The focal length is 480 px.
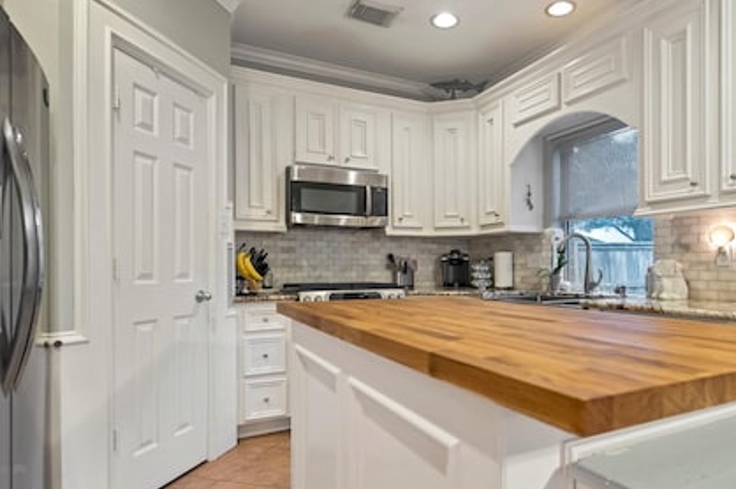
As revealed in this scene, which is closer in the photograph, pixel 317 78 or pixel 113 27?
pixel 113 27

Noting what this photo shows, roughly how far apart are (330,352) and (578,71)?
252cm

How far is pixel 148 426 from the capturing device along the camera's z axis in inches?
94.7

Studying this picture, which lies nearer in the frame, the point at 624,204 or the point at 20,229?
the point at 20,229

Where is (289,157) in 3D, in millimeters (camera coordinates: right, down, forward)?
(-546, -634, 3720)

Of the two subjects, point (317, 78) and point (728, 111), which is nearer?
point (728, 111)

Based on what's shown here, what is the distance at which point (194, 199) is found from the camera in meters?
2.78

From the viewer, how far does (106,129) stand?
2.22 metres

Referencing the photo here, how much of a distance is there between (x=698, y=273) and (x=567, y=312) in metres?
1.68

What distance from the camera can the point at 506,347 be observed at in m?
0.71

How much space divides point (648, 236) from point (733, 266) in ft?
2.07

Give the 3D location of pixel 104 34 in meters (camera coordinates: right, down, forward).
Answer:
(-1.07, -0.87, 2.23)

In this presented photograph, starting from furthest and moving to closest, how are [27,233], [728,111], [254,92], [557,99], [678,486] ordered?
[254,92], [557,99], [728,111], [27,233], [678,486]

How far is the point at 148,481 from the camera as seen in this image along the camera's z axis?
2384 millimetres

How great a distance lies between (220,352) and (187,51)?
165 centimetres

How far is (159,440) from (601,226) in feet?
9.81

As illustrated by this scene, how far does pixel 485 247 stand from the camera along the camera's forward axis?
14.2ft

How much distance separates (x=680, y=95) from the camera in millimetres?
2229

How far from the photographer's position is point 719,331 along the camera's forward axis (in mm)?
842

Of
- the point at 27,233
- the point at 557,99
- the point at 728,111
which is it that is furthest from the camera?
the point at 557,99

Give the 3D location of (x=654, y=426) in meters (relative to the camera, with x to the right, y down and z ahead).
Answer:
(0.47, 0.30, 0.72)

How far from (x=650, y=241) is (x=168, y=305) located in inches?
109

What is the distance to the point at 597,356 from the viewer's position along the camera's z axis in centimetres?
63
